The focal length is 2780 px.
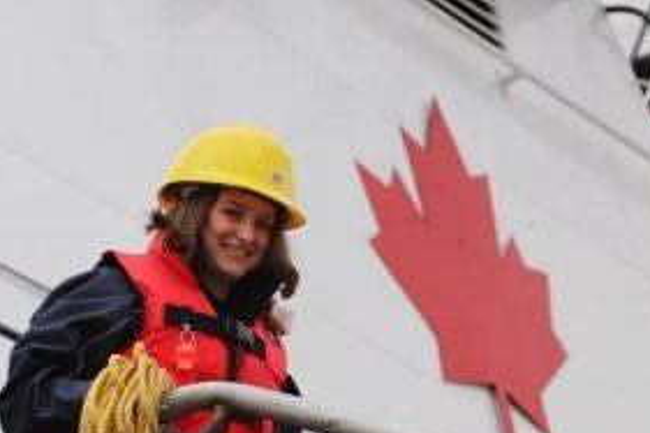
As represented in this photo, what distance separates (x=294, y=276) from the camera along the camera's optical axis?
485 cm

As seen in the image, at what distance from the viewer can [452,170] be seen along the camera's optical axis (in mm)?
10706

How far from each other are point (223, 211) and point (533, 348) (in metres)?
6.01

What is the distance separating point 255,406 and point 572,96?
26.4 feet

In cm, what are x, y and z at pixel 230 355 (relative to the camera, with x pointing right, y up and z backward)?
(-16, -24, -473)

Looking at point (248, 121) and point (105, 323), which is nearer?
point (105, 323)

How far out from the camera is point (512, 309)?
1071 cm

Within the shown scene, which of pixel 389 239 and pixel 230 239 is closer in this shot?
pixel 230 239

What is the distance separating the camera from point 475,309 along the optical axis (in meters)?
10.4

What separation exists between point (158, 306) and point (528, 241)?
6.47 metres

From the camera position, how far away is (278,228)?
4.85 meters

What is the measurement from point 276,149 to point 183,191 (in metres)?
0.18

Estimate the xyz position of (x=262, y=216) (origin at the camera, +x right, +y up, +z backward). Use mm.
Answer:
(-108, 0, -4822)

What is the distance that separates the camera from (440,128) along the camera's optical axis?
10.8 metres

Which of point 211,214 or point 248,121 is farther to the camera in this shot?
point 248,121

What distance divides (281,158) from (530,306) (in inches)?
240

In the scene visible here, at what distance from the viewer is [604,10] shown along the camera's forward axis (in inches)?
516

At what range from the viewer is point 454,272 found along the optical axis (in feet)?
34.1

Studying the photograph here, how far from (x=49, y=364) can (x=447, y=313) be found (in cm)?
573

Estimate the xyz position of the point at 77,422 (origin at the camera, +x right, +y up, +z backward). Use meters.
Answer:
(-0.40, -0.33, -4.47)

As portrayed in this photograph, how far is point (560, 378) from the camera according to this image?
35.6 ft
